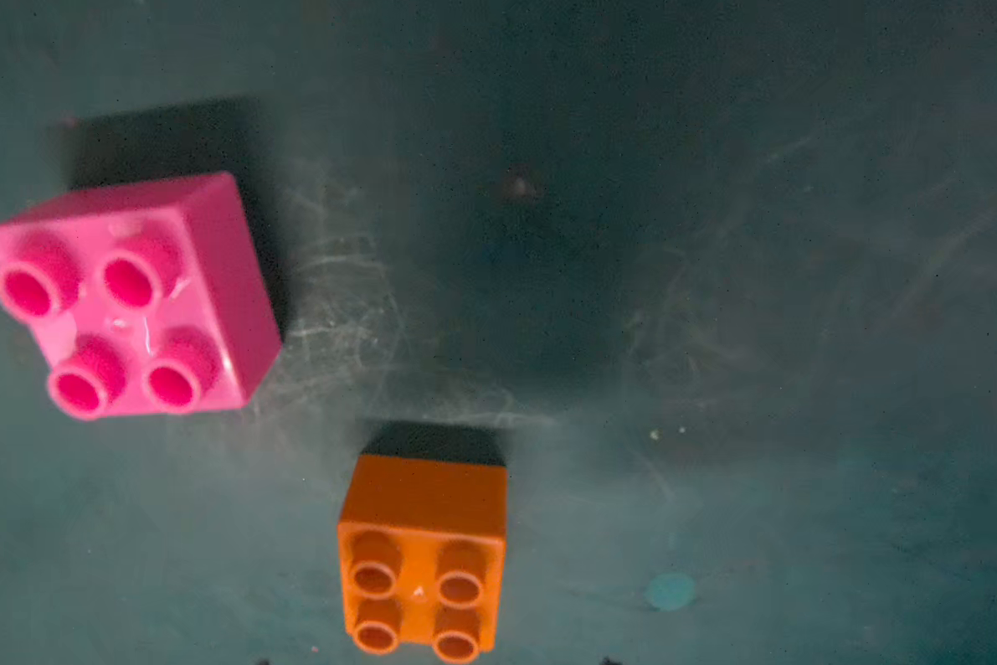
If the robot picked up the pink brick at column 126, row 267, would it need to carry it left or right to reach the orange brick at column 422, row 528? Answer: right
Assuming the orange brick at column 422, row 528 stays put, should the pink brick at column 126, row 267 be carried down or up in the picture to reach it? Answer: down
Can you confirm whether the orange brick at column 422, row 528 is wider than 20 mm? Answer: Yes.
